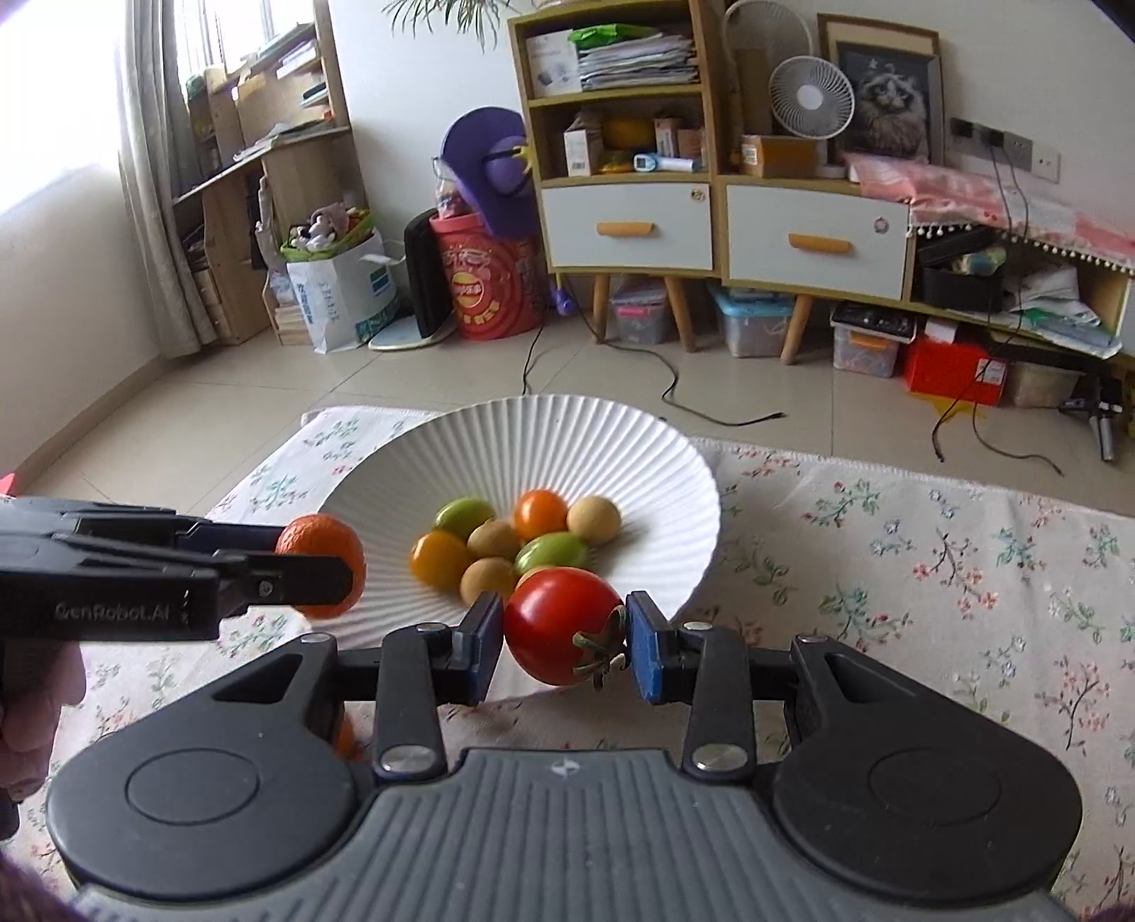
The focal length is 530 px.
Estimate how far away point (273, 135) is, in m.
1.151
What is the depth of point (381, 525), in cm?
27.9
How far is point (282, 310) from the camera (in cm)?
155.2
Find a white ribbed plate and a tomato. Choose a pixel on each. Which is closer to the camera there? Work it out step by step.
White ribbed plate: at (573, 446), depth ~ 30.8 cm
Tomato: at (561, 603), depth ~ 13.4 cm
Compare the depths: 13.4 < 30.8
Closer to the camera: tomato
